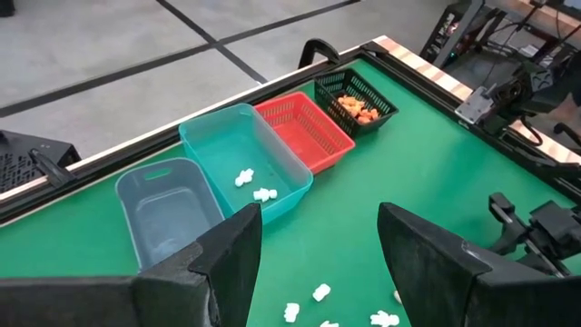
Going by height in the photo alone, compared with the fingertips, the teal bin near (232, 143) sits higher.
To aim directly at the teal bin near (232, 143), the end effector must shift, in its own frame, down.
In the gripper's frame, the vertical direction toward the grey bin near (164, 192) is down.
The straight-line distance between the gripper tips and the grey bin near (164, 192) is 37 cm.
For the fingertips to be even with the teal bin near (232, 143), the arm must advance 39 cm.
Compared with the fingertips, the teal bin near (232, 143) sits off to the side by 12 cm left.
